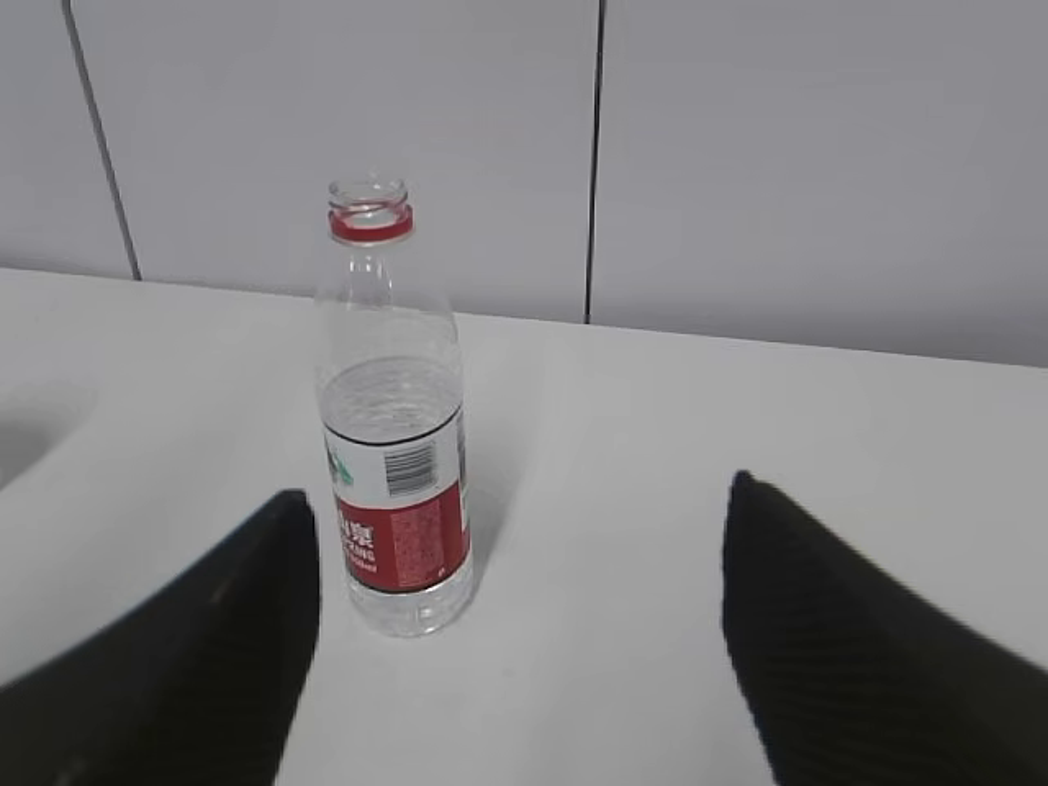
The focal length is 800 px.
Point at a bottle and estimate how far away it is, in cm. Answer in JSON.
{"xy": [390, 361], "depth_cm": 32.0}
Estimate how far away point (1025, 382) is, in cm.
57.6
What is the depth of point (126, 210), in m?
0.715
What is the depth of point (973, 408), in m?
0.551
